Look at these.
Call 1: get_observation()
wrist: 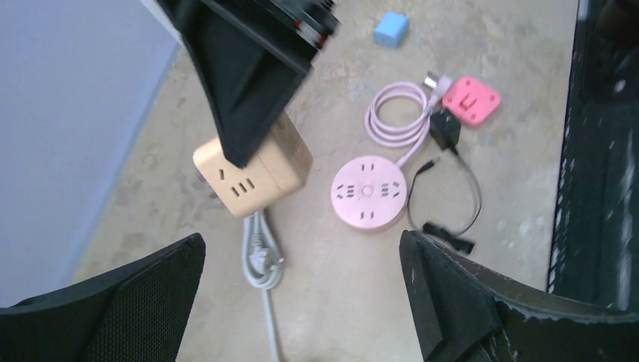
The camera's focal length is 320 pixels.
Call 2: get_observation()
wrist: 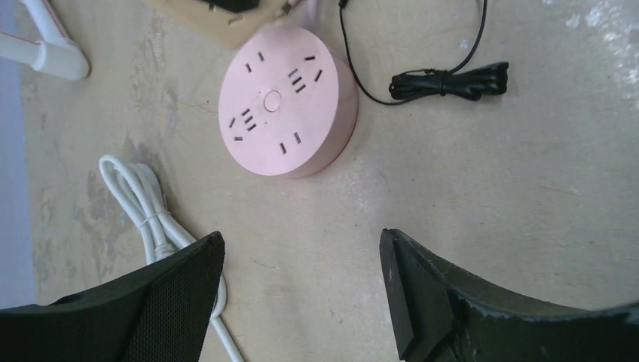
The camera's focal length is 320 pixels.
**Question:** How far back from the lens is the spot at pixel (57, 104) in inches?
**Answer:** It's roughly 17.0 inches from the lens.

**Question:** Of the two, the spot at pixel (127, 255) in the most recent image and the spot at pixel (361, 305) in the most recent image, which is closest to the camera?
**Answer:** That would be the spot at pixel (361, 305) in the most recent image.

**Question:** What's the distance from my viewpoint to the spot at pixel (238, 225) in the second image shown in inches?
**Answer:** 10.6 inches from the camera.

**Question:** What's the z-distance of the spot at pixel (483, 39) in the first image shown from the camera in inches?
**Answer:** Approximately 19.0 inches.

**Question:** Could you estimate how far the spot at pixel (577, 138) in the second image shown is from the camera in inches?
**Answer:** Approximately 6.3 inches.

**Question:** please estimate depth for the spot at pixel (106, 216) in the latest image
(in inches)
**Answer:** Somewhere near 14.5 inches.

